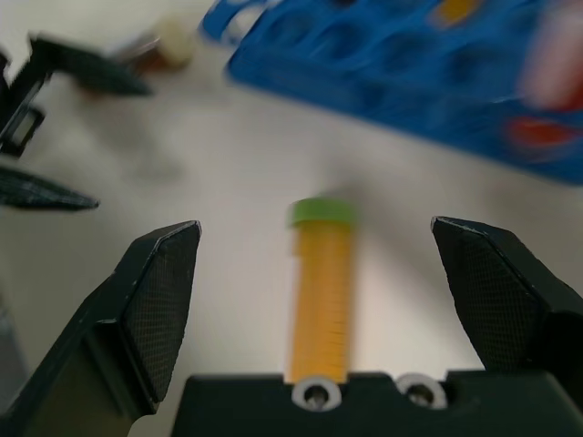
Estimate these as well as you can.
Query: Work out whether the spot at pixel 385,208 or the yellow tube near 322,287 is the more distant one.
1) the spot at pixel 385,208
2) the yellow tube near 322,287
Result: 1)
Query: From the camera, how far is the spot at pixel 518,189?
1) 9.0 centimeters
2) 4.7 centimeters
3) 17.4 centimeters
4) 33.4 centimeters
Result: 3)
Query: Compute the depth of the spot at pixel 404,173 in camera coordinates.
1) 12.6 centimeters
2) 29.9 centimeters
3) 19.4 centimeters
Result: 3)
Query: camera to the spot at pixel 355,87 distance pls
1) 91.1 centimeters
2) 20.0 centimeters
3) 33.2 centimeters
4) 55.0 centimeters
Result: 2)
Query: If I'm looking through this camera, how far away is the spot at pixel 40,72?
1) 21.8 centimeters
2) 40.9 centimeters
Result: 1)
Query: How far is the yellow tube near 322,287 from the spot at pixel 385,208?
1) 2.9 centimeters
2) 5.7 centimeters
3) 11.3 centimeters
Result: 2)
